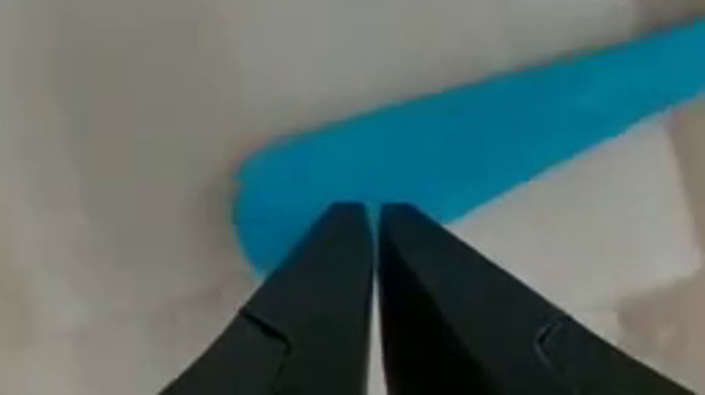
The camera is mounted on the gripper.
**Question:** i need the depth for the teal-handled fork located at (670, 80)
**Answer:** 11.7 centimetres

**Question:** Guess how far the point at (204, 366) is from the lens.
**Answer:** 6.8 centimetres

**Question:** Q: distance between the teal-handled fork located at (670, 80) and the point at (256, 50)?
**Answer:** 5.4 centimetres

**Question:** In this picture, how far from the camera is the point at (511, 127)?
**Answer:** 11.7 centimetres

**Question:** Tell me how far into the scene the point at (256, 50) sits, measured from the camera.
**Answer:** 11.3 centimetres

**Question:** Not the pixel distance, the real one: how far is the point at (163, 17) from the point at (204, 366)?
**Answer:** 5.7 centimetres

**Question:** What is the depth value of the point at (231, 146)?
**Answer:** 11.5 centimetres

